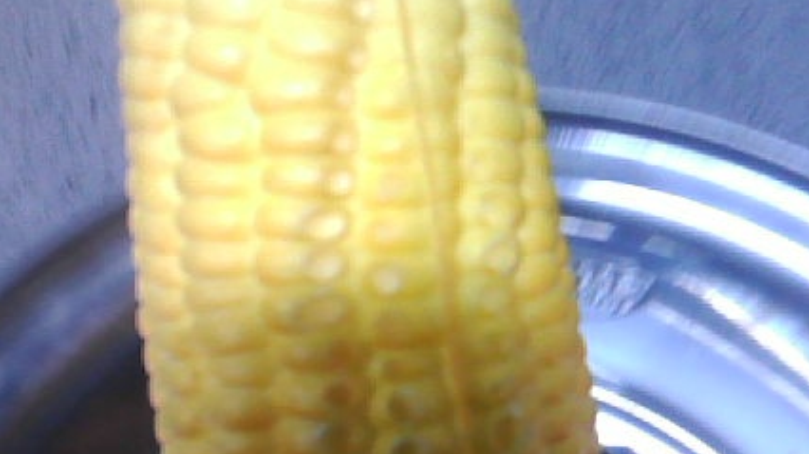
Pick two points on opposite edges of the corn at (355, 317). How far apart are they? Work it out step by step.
Real size ≈ 4.5 cm
Endpoints: (144, 340), (573, 294)
Size in pixels = √((573 - 144)² + (340 - 294)²) = 431 px
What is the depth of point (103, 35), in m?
0.348
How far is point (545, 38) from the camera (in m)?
0.365
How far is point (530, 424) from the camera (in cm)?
9.5
